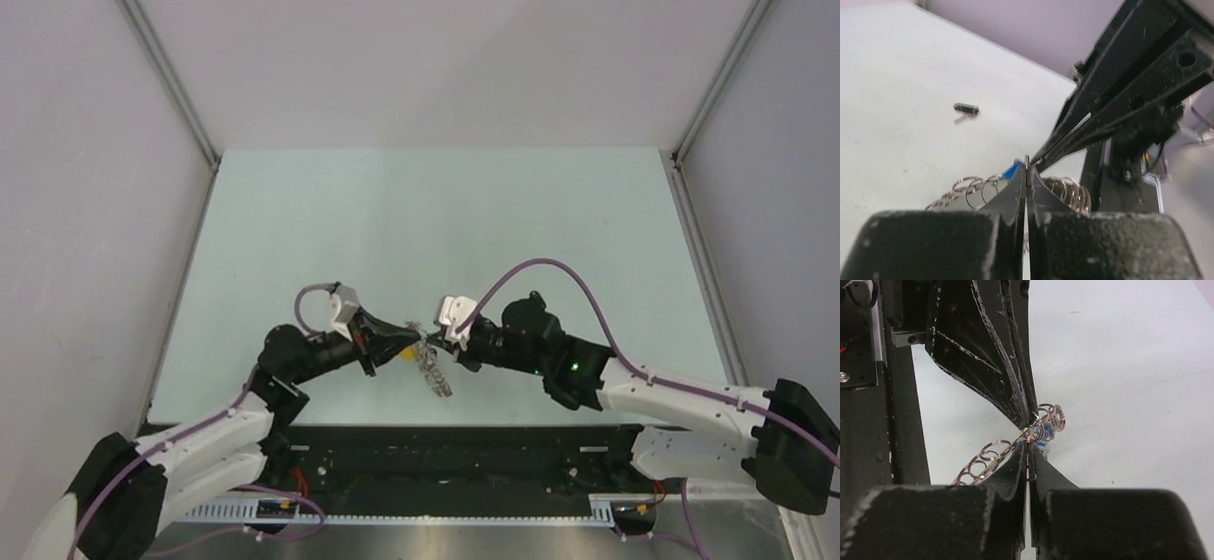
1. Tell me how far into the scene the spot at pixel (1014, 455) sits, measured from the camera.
0.12 meters.
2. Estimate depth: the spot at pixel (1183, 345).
0.49 meters.
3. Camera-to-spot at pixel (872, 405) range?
That's 0.31 meters.
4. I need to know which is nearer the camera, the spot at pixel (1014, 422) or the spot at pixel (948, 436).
The spot at pixel (1014, 422).
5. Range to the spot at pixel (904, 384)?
Roughly 0.34 meters from the viewpoint.
